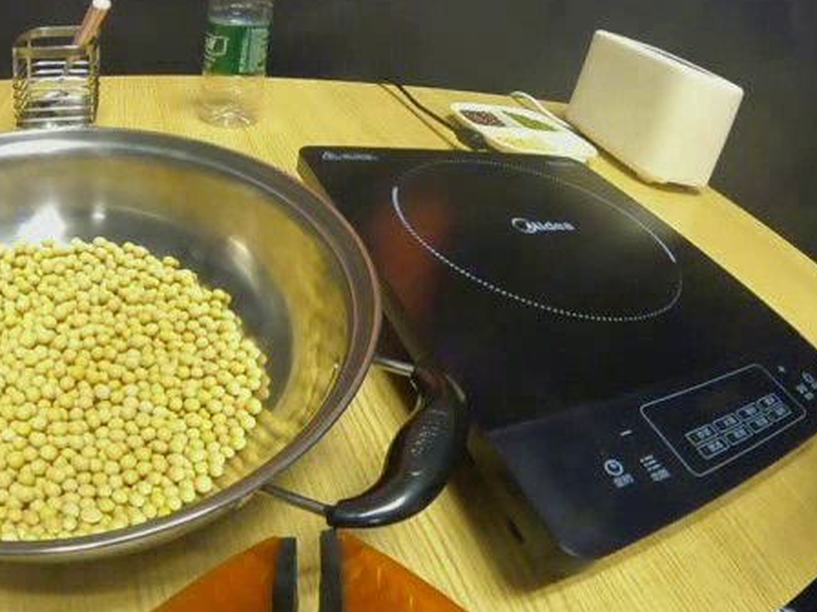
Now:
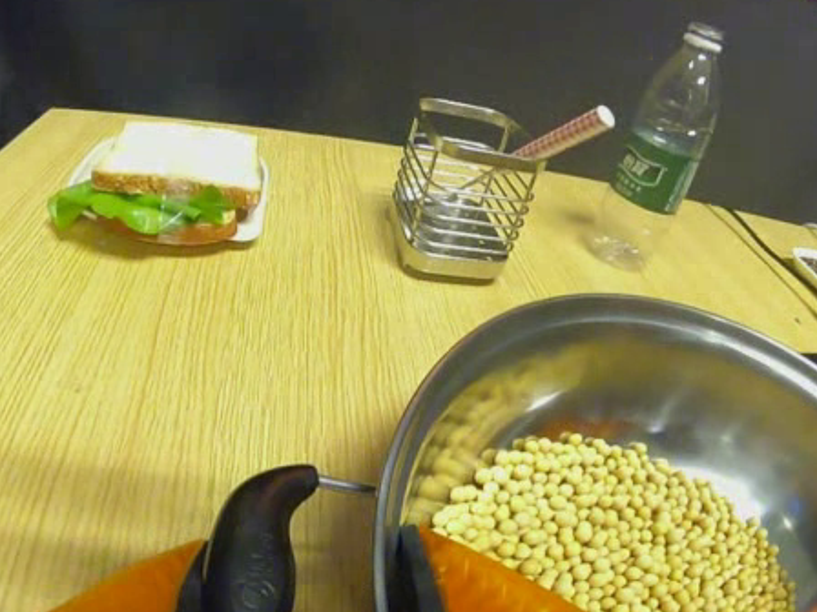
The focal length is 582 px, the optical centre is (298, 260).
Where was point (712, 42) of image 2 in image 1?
out of view
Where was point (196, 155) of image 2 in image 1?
out of view
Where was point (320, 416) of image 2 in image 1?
out of view
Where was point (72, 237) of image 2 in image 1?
out of view
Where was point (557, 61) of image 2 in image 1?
out of view
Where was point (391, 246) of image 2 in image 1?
hidden
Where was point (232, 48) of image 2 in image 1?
out of view
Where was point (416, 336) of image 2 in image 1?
hidden
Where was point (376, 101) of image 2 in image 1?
hidden
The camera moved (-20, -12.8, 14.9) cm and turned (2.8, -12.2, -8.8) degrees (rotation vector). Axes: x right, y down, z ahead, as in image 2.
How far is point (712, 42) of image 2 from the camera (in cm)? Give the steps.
In image 1: out of view, so can't triangulate
Estimated depth: about 33.3 cm
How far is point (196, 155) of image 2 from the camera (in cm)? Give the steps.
In image 1: out of view, so can't triangulate
Estimated depth: about 37.3 cm
